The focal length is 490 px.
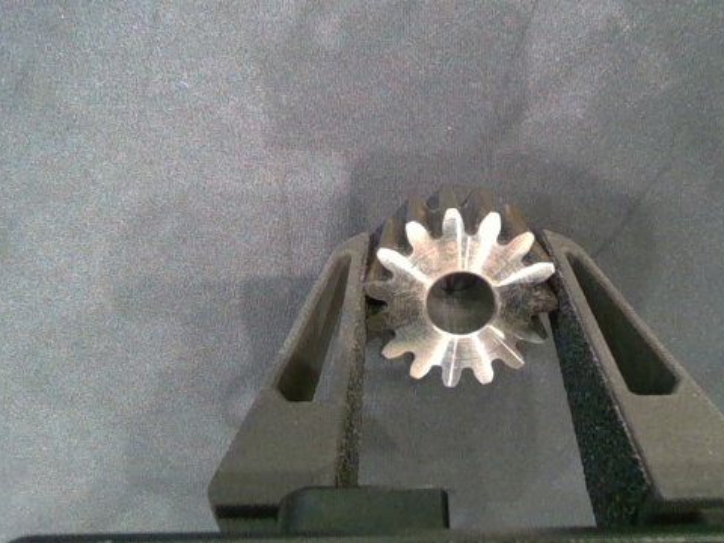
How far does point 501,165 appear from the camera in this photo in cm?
11.4

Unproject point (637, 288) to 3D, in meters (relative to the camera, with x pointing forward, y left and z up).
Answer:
(0.123, -0.073, -0.005)

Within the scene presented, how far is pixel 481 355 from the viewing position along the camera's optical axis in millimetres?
105

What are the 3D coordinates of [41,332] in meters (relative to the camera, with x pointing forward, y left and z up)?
(0.148, 0.090, -0.017)

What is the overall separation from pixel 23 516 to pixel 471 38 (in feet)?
0.682

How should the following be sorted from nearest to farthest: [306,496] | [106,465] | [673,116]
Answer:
[306,496], [673,116], [106,465]

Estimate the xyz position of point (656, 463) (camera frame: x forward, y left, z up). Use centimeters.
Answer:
(6.1, -3.9, -2.6)

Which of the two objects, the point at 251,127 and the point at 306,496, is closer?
the point at 306,496

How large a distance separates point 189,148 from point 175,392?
7.5 centimetres

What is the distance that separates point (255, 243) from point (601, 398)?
0.294 feet

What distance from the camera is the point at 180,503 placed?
171mm

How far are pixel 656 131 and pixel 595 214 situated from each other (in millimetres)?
23

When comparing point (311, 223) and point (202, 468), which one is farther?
point (202, 468)

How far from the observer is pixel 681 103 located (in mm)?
104

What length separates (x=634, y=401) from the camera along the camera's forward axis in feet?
0.228

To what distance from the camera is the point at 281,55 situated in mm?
112

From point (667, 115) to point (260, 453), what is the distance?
0.110 meters

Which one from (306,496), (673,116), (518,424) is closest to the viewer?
(306,496)

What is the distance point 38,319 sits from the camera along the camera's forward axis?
0.146 metres

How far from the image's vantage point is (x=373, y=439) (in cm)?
15.3

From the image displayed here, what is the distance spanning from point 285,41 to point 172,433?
121mm

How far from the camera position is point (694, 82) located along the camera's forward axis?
0.103 m

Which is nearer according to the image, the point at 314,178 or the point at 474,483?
the point at 314,178
